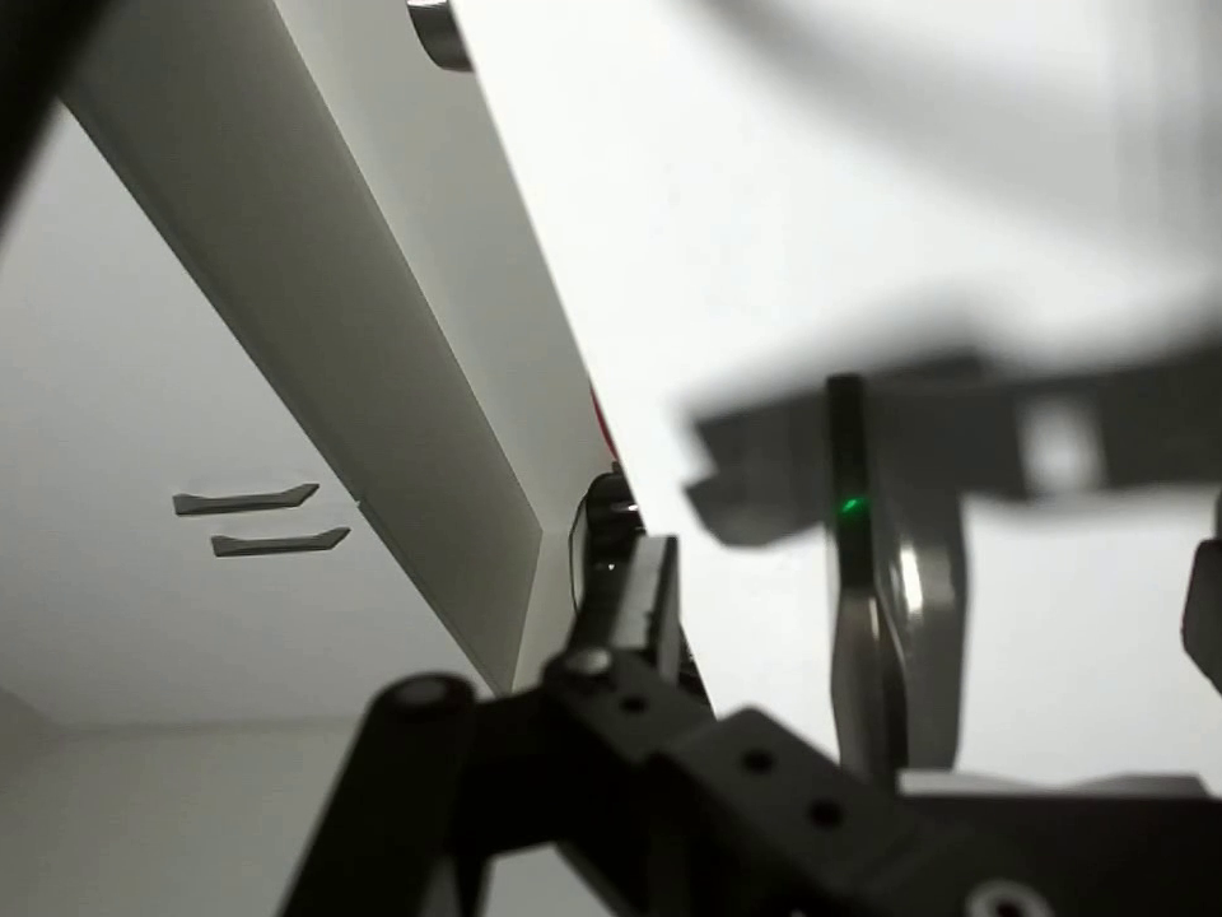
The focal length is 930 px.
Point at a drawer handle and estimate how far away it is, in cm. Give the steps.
Pixel: (307, 543)
Endpoints: (212, 547), (344, 538)
Span in the image = sqrt((344 - 212)**2 + (547 - 538)**2) = 132 px
Actual span ~ 15.5 cm
Distance = focal length * actual span / span in the image = 930 * 15.5 / 132 = 109.2 cm
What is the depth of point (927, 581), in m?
0.189
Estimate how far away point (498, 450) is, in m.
1.375
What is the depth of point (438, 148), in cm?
100.0
